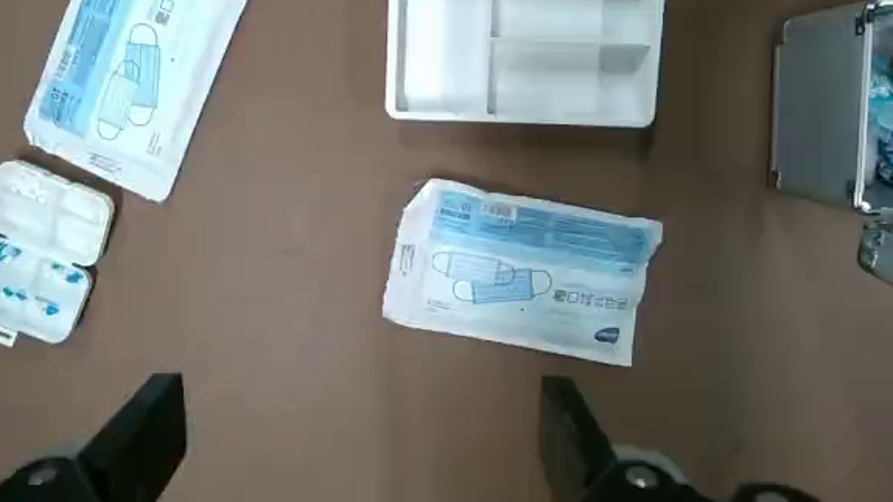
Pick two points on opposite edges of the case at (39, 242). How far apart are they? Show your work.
True size ≈ 17.2 cm
Edges: (7, 345), (60, 178)
Size in the image = √((60 − 7)² + (345 − 178)²) = 175 px
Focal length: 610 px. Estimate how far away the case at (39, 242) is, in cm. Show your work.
Depth = focal length × true size ÷ size in the image = 610 × 17.2 ÷ 175 = 60.0 cm
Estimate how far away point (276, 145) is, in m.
0.57
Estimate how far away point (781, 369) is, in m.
0.59
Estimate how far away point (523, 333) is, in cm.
57.5
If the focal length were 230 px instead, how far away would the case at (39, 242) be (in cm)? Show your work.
Depth = focal length × true size ÷ size in the image = 230 × 17.2 ÷ 175 = 22.6 cm
